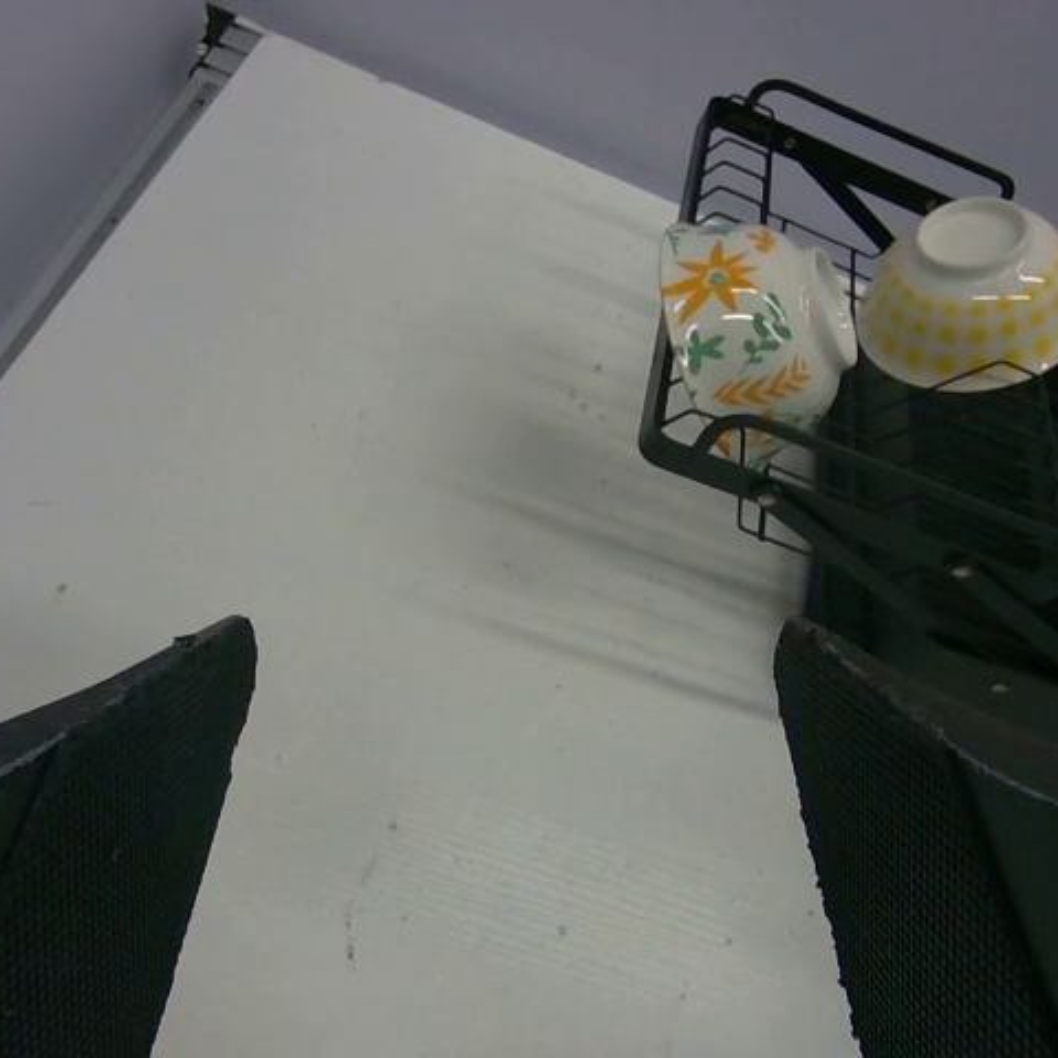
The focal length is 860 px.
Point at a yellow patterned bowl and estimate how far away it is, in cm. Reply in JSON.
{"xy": [975, 303], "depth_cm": 42.8}
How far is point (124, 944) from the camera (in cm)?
10.4
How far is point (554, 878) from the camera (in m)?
0.41
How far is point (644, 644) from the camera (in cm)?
48.4
